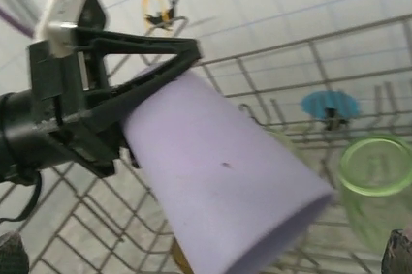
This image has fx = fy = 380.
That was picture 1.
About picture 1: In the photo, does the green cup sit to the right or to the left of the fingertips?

right

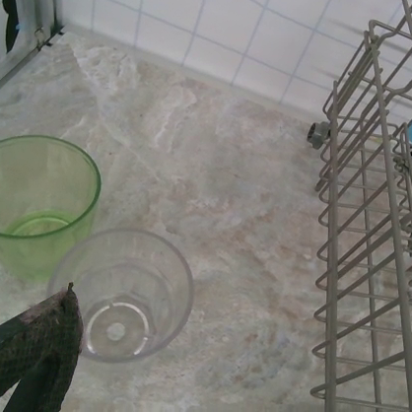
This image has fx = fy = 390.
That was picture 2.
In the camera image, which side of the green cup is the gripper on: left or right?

right

